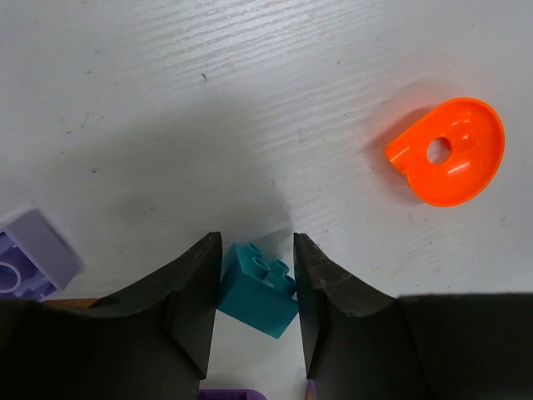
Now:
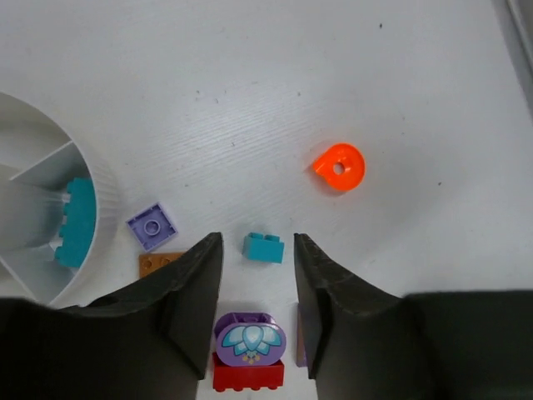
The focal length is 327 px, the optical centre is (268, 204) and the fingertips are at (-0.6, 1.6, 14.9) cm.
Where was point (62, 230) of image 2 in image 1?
out of view
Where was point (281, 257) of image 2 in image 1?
[283, 331]
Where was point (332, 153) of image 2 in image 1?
[434, 120]
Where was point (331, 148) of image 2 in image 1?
[436, 109]
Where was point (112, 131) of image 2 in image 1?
out of view
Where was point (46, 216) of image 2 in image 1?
out of view
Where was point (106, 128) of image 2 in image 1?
out of view
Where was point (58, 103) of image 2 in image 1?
out of view
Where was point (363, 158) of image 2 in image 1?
[502, 132]
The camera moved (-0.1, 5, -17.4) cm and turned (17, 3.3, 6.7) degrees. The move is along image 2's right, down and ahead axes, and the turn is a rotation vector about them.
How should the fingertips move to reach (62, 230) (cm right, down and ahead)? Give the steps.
Same point in image 1: out of view, so can't triangulate
Depth ≈ 22.7 cm
Right of the camera ≈ -14.5 cm
Down from the camera ≈ 1.8 cm
From the fingertips = (right, down, depth) − fingertips = (-14.5, 1.8, 22.7) − (-0.6, 1.6, 14.9) = (-13.9, 0.2, 7.8) cm
Between the fingers? no
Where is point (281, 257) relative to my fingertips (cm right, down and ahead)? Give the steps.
Same point in image 1: (283, 331)
Lens distortion: small
With the camera's turn undone = (283, 331) rotated by (-17, -3.3, -6.7) degrees = (289, 459)
Shift in y = 459 − 257 = 202 px
Pixels from centre = 459 − 204 = 255 px
Depth = (focal length × move down − pixels from centre × move ahead) / shift = (327 × 5 − 255 × (-17.4)) / 202 = (1635 − (-4437)) / 202 = 6072 / 202 = 30.1 cm
Right of the camera = (x − centre x) × depth / focal length = (281 − 268) × 30.1 / 327 = 1.2 cm
Down from the camera = (y − centre y) × depth / focal length = (257 − 204) × 30.1 / 327 = 4.9 cm
From the fingertips = (right, down, depth) − fingertips = (1.2, 4.9, 30.1) − (-0.6, 1.6, 14.9) = (1.8, 3.3, 15.2) cm
Between the fingers? no
